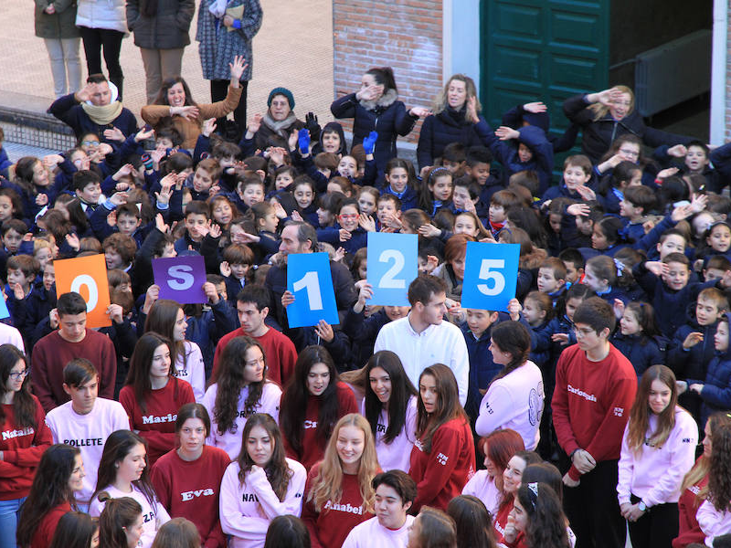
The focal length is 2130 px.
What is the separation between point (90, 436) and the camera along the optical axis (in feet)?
43.0

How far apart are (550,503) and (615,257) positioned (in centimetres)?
613

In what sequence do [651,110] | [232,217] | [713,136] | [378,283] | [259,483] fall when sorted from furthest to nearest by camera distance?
1. [651,110]
2. [713,136]
3. [232,217]
4. [378,283]
5. [259,483]

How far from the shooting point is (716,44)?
72.7ft

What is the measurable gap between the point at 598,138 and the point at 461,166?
1914mm

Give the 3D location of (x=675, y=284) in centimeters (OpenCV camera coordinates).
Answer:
(228, 8, 1567)

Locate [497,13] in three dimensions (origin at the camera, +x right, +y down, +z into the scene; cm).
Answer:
(160, -317, 2581)

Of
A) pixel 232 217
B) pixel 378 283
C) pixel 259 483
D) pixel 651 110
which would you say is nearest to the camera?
pixel 259 483

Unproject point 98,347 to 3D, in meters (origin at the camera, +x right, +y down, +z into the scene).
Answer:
(-1.85, 0.51, 14.74)

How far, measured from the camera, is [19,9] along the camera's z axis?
35.9 m

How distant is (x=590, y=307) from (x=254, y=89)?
1684cm

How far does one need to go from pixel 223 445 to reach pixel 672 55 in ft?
59.7

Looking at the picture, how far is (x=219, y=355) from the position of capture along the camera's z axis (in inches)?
561

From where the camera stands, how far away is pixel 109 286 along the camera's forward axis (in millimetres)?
16493

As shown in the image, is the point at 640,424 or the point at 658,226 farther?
the point at 658,226

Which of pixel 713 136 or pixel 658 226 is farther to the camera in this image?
pixel 713 136

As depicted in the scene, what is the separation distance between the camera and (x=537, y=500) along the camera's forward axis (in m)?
10.5

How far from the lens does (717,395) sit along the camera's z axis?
45.9ft

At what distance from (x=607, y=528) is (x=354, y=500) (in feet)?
7.31

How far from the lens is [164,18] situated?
85.8ft

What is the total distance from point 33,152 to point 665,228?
12707mm

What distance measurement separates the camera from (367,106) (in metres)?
23.1
